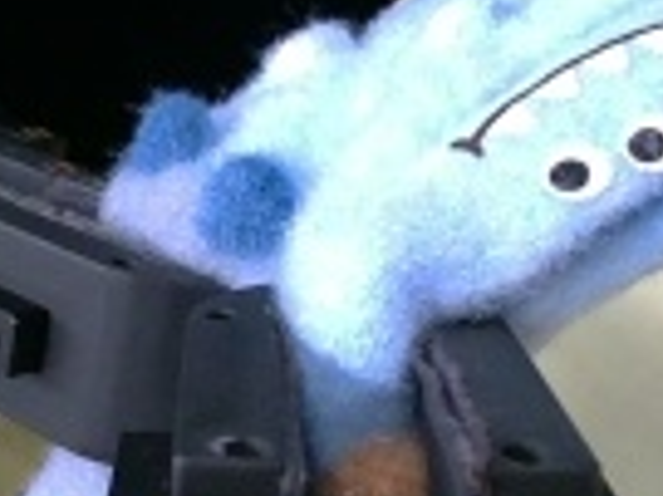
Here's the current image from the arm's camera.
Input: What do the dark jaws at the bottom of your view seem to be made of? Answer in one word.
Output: Plastic
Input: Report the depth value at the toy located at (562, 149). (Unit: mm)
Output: I'd say 93 millimetres.
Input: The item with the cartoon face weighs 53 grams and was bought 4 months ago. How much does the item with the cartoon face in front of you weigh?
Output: It weighs 53 grams.
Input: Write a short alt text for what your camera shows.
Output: A fuzzy light-blue toy with a cartoon face sits upside down at a robot gripper's dark jaws.
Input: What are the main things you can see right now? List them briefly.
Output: Fuzzy blue toy, dark gripper jaws, brownish object
